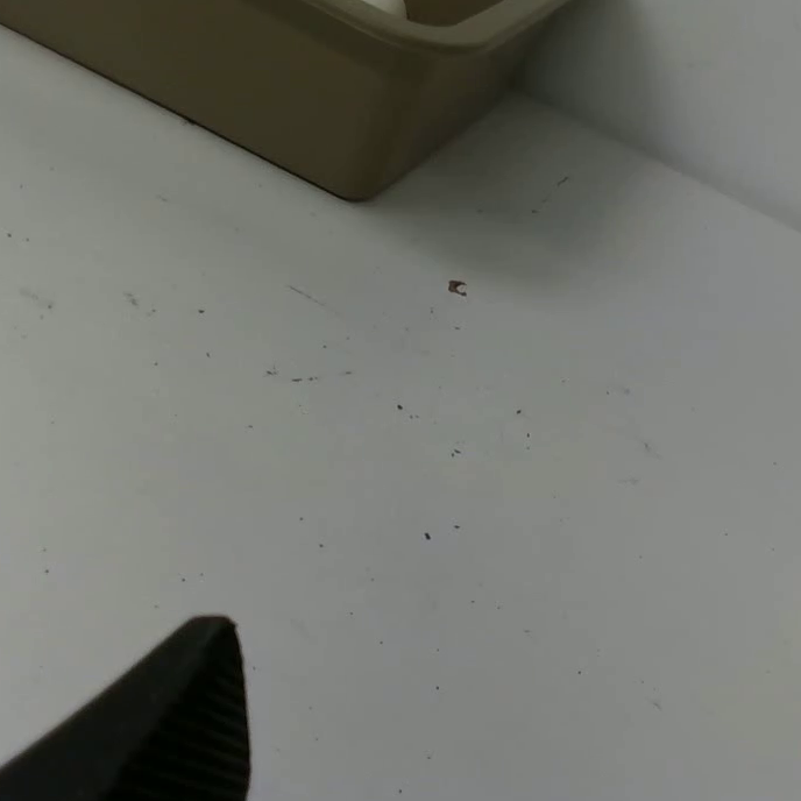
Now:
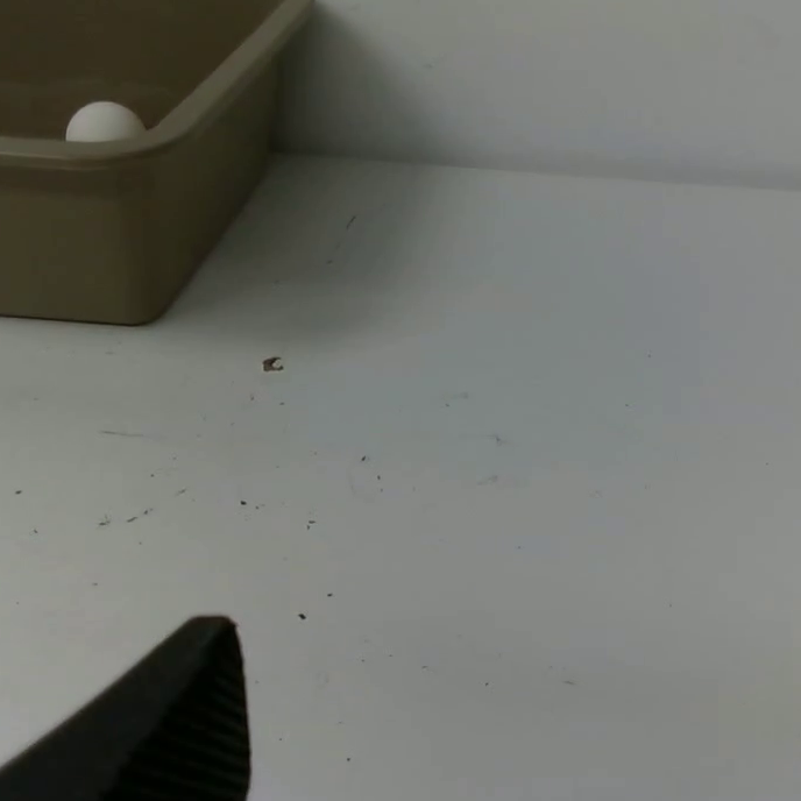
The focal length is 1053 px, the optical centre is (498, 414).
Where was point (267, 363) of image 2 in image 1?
[452, 284]
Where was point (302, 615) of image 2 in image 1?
[425, 533]
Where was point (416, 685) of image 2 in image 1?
[514, 644]
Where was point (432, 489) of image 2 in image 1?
[574, 467]
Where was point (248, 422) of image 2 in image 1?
[422, 333]
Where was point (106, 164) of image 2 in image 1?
[400, 42]
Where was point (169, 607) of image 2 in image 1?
[309, 475]
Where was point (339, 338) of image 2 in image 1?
[524, 288]
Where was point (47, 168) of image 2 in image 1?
[345, 23]
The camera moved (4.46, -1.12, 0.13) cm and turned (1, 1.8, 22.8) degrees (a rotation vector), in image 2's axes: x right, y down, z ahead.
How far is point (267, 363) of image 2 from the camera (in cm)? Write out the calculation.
In image 1: (452, 284)
Lens distortion: small
Corrected for the turn = (452, 284) rotated by (-1, -1.8, -22.8) degrees = (377, 336)
Disparity in x = 377 − 267 = 110 px
Pixels from centre = 377 − 498 = -121 px
Depth = (focal length × move right − pixels from centre × move ahead) / disparity = (1053 × 4.46 − (-121) × 0.13) / 110 = (4696.38 − (-15.73)) / 110 = 4712.11 / 110 = 42.8 cm
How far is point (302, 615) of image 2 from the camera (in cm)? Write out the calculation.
In image 1: (425, 533)
Lens distortion: small
Corrected for the turn = (425, 533) rotated by (-1, -1.8, -22.8) degrees = (448, 577)
Disparity in x = 448 − 302 = 146 px
Pixels from centre = 448 − 498 = -50 px
Depth = (focal length × move right − pixels from centre × move ahead) / disparity = (1053 × 4.46 − (-50) × 0.13) / 146 = (4696.38 − (-6.5)) / 146 = 4702.88 / 146 = 32.2 cm
